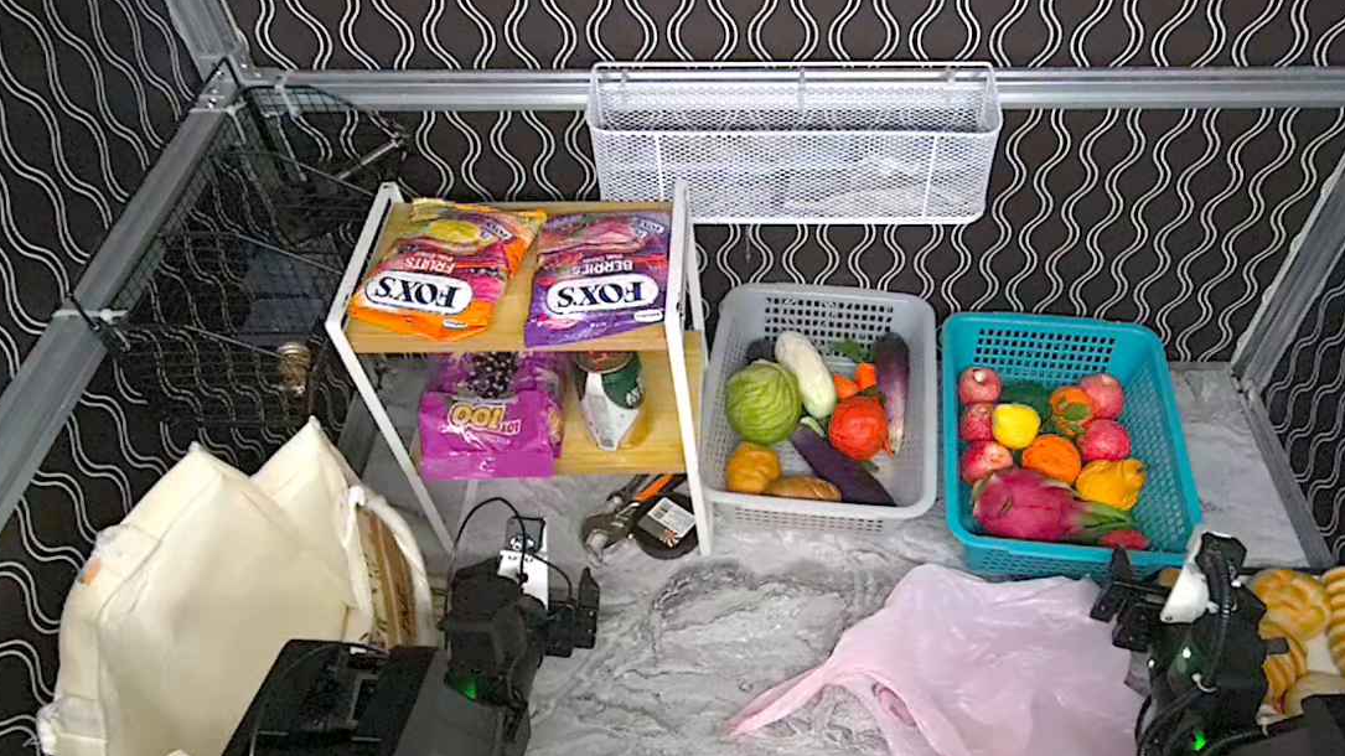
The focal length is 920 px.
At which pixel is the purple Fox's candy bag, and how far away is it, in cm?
(594, 273), 79.6 cm
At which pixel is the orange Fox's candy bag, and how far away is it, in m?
(441, 276), 0.794 m
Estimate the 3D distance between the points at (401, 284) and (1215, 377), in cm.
100.9
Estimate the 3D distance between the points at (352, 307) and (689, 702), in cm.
48.9
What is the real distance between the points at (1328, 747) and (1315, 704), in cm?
2.4
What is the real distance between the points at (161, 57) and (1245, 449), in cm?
124.3
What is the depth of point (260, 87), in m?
0.924
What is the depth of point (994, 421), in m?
1.071
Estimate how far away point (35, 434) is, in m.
0.650
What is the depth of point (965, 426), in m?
1.123
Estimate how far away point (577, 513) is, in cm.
107.8
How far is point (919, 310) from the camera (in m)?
1.157
